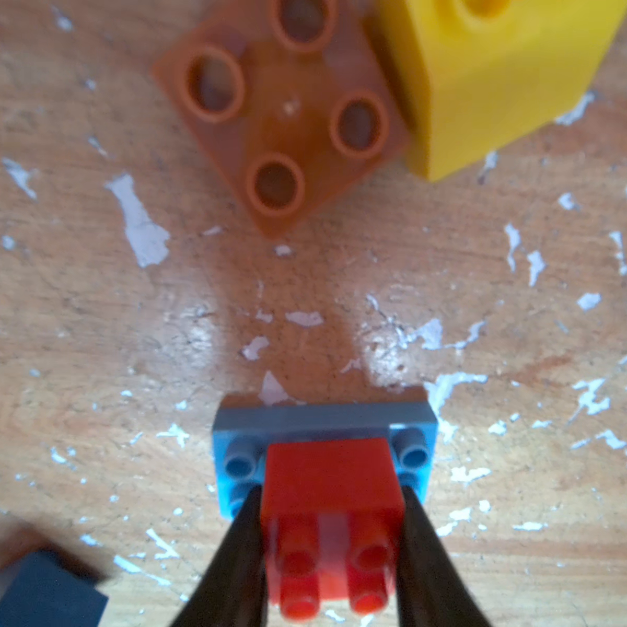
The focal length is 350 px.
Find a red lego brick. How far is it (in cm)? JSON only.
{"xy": [334, 506], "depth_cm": 7.8}
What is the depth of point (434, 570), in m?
0.064
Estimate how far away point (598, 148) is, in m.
0.083
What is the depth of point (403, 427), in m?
0.097
